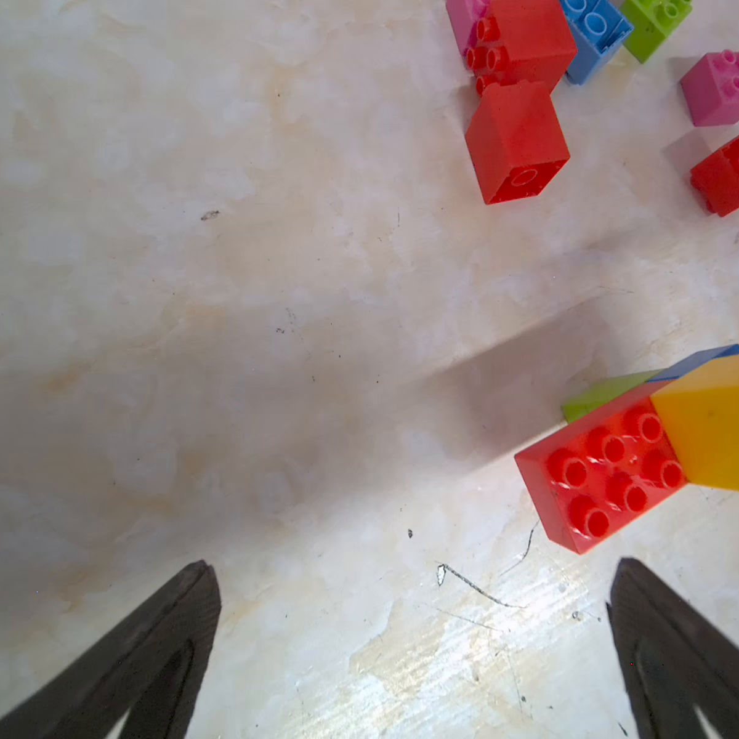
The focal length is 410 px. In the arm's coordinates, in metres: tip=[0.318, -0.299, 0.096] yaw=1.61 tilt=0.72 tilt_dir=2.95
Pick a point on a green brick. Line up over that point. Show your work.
Green brick: pixel (651, 32)
Where the gripper would land: (368, 527)
Error right in the image ≈ 0.157 m
Error up in the image ≈ 0.253 m
Image right, in the arm's axes = (cos(yaw), sin(yaw)) = (cos(1.61), sin(1.61)) = (-0.039, 0.999)
Image up, in the arm's axes = (-sin(yaw), cos(yaw)) = (-0.999, -0.039)
Move = error right × image right + error up × image up = 0.157 × (-0.039, 0.999) + 0.253 × (-0.999, -0.039) = (-0.259, 0.147) m
Target = tip + move = (0.318, -0.299) + (-0.259, 0.147) = (0.059, -0.152) m
Length of the move = √((-0.259)² + 0.147²) = 0.298 m
Lined up before moving (within 0.02 m)? 0.298 ≥ 0.02, so no
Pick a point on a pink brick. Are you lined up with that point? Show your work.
Pink brick: pixel (725, 85)
Where the gripper would land: (368, 527)
Error right in the image ≈ 0.198 m
Error up in the image ≈ 0.221 m
Image right, in the arm's axes = (cos(yaw), sin(yaw)) = (cos(1.61), sin(1.61)) = (-0.039, 0.999)
Image up, in the arm's axes = (-sin(yaw), cos(yaw)) = (-0.999, -0.039)
Move = error right × image right + error up × image up = 0.198 × (-0.039, 0.999) + 0.221 × (-0.999, -0.039) = (-0.229, 0.189) m
Target = tip + move = (0.318, -0.299) + (-0.229, 0.189) = (0.089, -0.110) m
Length of the move = √((-0.229)² + 0.189²) = 0.297 m
Lined up (within 0.02 m)? 0.297 ≥ 0.02, so no
